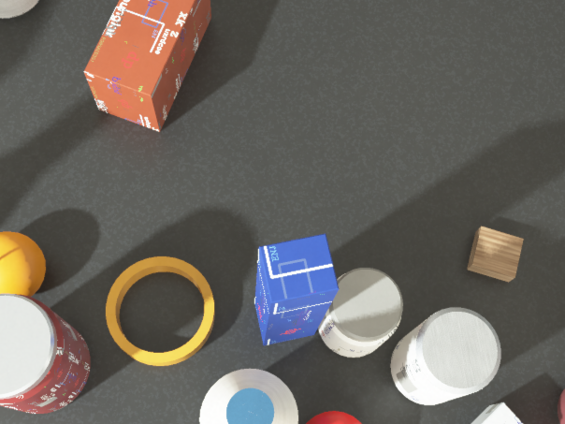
Query: I want to know how far the jar near 362,313 is from the box near 148,50.
Result: My estimate is 0.294 m.
Query: Which is closer to where the photo was taken from, the jar near 362,313 or the spot at pixel 248,188?
Result: Closer: the jar near 362,313
Query: Has the box near 148,50 got more than 0.5 m of space between it and the camera? (yes/no)
Result: yes
Query: Depth reading at the spot at pixel 149,299?
Result: It's roughly 0.753 m from the lens.
Query: If I'm looking through this camera, how far away is the spot at pixel 451,390?
Result: That's 0.623 m.
